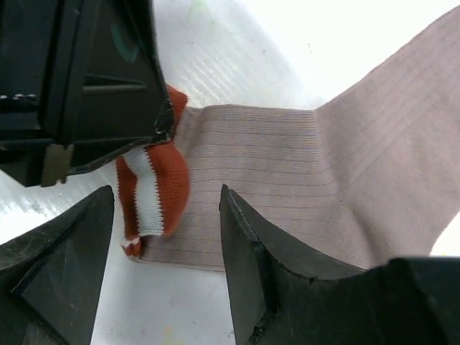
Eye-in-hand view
* **gripper opening for the sock at pixel (153, 172) (inches):** 1.2
* **the sock at pixel (153, 172) distance from viewpoint (inches):** 6.3
